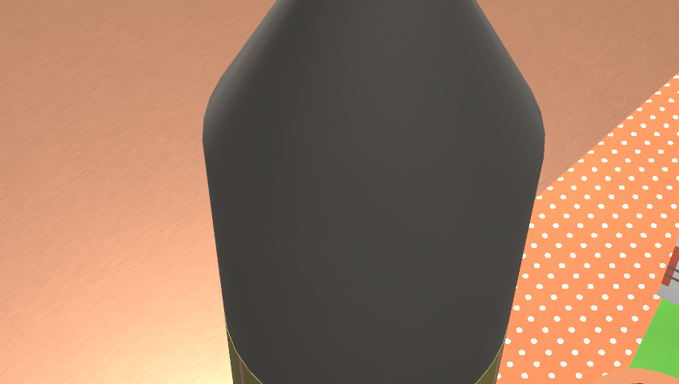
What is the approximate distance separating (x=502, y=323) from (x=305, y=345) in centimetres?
6.1

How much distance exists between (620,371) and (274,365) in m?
0.22

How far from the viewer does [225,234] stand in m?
0.30

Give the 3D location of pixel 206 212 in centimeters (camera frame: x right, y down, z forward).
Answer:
(-15.4, 2.4, 138.1)

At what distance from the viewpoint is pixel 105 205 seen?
138.7 centimetres

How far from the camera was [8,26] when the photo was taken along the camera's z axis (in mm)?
1577

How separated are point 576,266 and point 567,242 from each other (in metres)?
0.01

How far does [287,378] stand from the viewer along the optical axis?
13.04 inches

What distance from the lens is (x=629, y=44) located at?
5.122 feet

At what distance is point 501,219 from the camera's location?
28.5cm

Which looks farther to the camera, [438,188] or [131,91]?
[131,91]

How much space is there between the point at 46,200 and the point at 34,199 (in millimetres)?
14

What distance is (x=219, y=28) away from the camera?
157.7 centimetres

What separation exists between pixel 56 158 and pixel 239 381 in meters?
1.11

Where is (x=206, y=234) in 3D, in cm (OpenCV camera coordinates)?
(-15.3, 4.9, 136.0)

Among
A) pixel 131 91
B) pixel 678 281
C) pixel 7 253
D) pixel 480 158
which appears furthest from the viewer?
pixel 131 91

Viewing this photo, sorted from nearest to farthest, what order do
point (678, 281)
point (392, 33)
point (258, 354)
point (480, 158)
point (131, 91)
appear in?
point (392, 33), point (480, 158), point (258, 354), point (678, 281), point (131, 91)

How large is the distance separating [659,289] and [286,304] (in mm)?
294

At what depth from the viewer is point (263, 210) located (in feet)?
0.93

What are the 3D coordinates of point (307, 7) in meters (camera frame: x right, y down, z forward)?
(-0.007, -0.041, 0.263)

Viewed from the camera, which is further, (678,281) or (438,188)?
(678,281)

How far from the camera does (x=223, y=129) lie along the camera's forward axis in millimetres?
291
